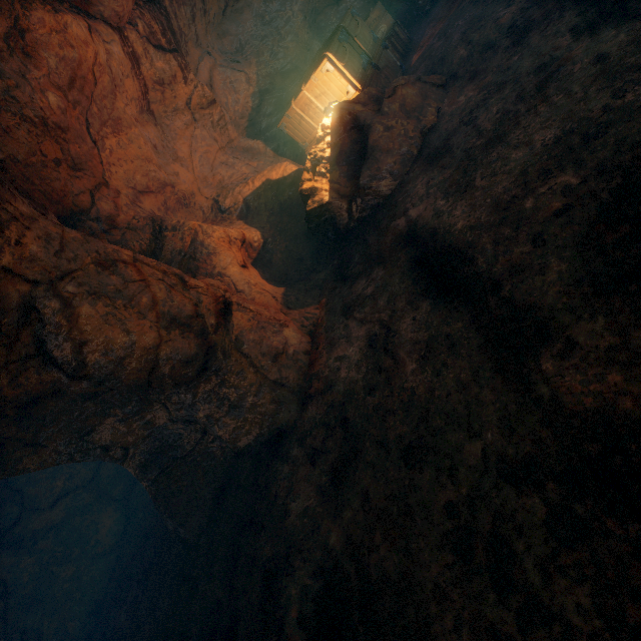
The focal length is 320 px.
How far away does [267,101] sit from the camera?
29.3 feet

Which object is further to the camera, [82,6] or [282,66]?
[282,66]

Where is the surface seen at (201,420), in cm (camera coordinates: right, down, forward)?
(-178, 150, 481)

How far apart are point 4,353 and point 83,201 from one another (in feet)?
8.74

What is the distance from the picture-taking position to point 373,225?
17.7 ft

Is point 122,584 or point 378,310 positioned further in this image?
point 122,584

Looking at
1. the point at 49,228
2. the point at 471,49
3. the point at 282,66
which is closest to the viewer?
the point at 49,228

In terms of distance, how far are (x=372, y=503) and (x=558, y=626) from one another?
1469mm

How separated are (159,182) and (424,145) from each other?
16.8ft

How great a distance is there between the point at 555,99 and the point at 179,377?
5288 millimetres

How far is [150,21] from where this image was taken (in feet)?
20.1

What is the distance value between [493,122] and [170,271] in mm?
4576

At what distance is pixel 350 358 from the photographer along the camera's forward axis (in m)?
4.11

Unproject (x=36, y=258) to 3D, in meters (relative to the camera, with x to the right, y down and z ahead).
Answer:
(-2.84, -0.62, 3.21)

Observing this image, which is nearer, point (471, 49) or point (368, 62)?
point (471, 49)

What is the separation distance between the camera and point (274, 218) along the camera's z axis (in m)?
7.36

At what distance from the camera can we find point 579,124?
2.90 meters

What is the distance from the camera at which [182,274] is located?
174 inches

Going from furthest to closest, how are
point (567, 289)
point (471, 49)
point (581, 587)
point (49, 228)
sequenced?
1. point (471, 49)
2. point (49, 228)
3. point (567, 289)
4. point (581, 587)

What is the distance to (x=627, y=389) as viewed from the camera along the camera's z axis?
6.09ft

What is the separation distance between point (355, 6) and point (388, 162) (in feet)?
24.6

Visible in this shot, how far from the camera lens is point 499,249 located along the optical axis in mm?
3018

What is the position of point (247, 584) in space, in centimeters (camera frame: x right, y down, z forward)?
(-77, 279, 339)
